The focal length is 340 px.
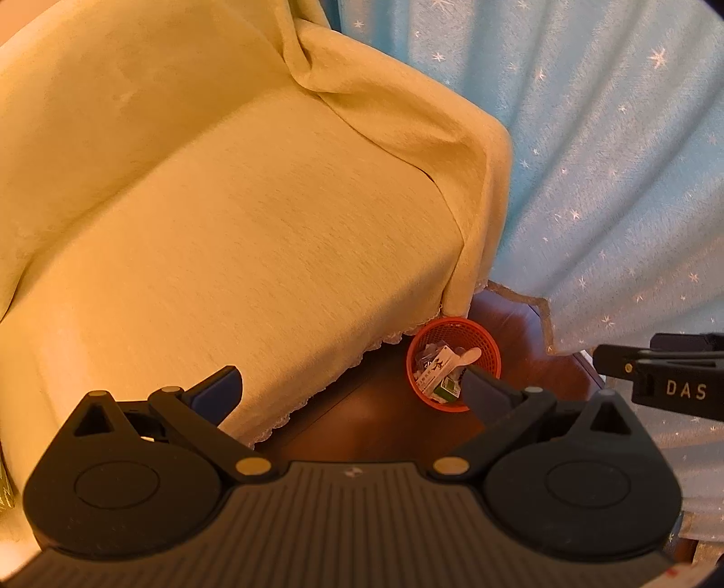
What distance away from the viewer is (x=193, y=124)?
23.96 inches

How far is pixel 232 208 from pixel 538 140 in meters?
0.566

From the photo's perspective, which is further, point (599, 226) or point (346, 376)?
point (346, 376)

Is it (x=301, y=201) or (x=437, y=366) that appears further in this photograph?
(x=437, y=366)

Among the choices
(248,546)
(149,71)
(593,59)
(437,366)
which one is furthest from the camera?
(437,366)

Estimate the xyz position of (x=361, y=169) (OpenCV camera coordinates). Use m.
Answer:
(-0.001, -0.208, 0.597)

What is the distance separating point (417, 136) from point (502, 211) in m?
0.201

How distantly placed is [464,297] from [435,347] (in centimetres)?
15.1

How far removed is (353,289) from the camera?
0.519m

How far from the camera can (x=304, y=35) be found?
56.8 cm

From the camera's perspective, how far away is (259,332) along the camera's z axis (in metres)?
0.485

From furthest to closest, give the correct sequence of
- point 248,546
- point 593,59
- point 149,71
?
point 149,71 > point 593,59 > point 248,546

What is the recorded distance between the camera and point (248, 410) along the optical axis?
18.90 inches

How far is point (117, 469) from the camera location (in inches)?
1.92

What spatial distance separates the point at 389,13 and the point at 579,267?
26.93 inches

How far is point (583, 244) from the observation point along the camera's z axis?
552mm

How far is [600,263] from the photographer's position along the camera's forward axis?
21.98 inches

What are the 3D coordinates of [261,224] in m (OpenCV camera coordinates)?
(-0.167, -0.100, 0.545)

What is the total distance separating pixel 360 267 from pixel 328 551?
49.5cm

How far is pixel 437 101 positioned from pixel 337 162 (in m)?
0.220

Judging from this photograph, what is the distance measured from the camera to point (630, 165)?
368 millimetres

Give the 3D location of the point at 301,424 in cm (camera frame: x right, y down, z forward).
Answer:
(-14.5, 33.5, 76.1)

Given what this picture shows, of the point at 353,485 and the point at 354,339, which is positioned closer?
the point at 353,485
